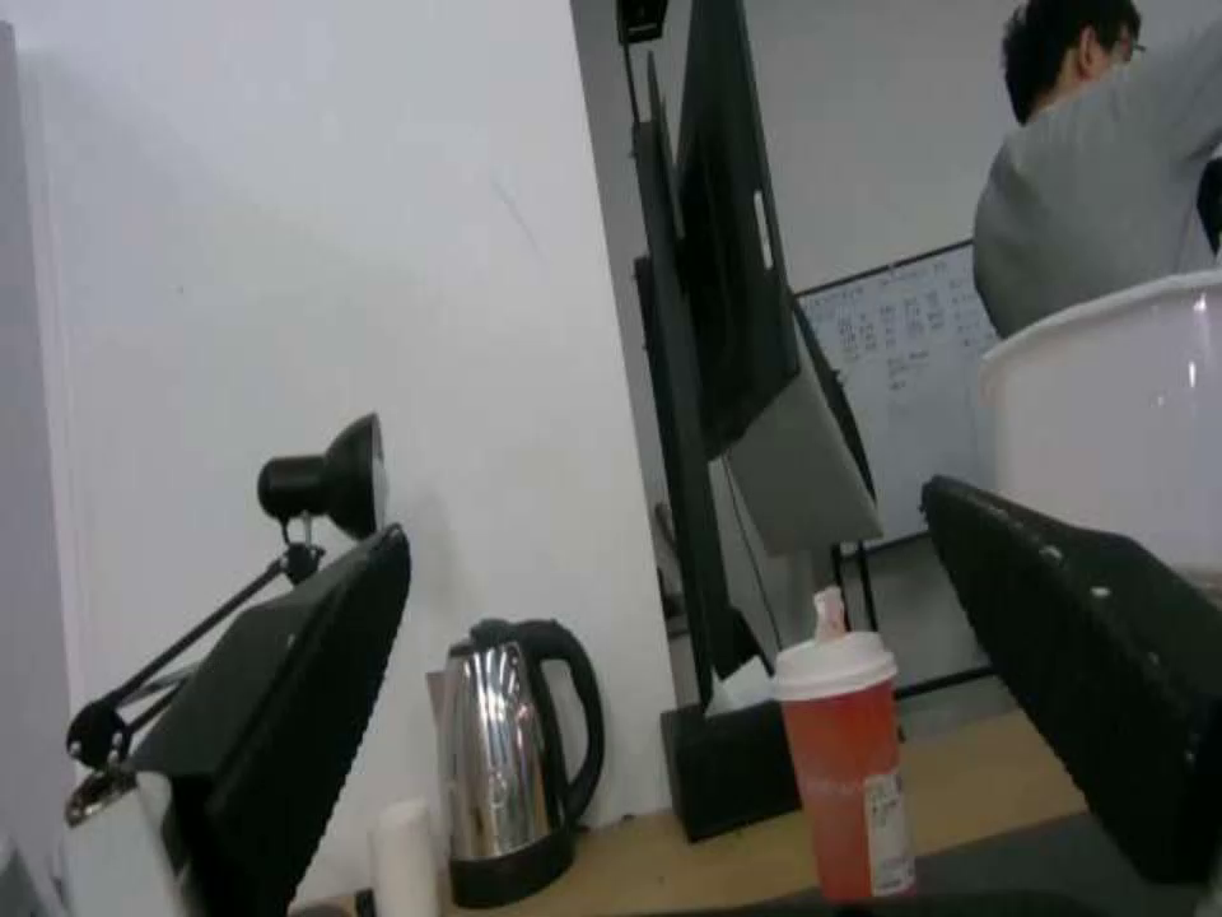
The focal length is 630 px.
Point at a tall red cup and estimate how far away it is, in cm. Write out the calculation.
Location: (834, 683)
Opposite edges: (794, 772), (898, 762)
Size in the image = √((898 - 794)² + (772 - 762)²) = 104 px
True size ≈ 6.8 cm
Depth = focal length × true size / size in the image = 630 × 6.8 / 104 = 41.2 cm
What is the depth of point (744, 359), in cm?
93.2
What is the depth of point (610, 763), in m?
0.872
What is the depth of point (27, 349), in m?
0.898
